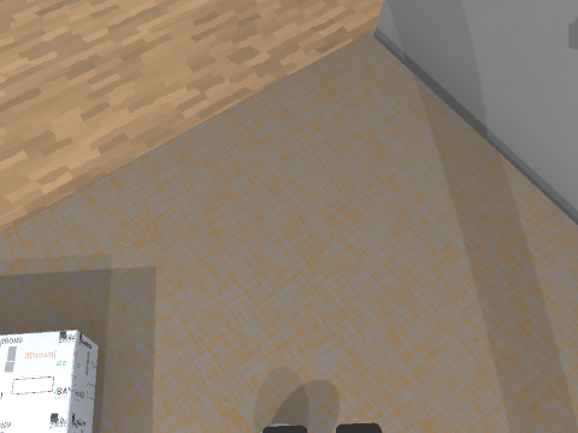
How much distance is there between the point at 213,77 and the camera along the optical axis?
1.33 meters

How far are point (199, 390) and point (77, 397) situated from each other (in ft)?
0.28

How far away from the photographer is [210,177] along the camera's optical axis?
17.95 inches

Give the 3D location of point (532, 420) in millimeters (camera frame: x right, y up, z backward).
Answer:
(181, -152, -381)

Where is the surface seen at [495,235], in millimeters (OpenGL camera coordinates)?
(181, -16, -449)

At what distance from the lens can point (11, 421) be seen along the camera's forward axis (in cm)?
30.7

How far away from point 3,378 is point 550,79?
0.47 m

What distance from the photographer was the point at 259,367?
1.260ft

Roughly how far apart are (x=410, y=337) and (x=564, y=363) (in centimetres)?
12.1

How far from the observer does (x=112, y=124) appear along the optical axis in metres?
1.24

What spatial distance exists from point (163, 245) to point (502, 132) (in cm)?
34.5

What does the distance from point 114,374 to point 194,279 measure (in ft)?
0.31

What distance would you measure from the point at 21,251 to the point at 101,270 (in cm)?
7.0

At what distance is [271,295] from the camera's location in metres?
0.41

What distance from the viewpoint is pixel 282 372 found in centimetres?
38.4

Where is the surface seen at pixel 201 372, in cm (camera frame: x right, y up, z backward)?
(-6.6, -11.8, -38.0)

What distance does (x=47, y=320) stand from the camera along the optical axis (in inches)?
15.30

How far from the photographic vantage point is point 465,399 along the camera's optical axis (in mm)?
384
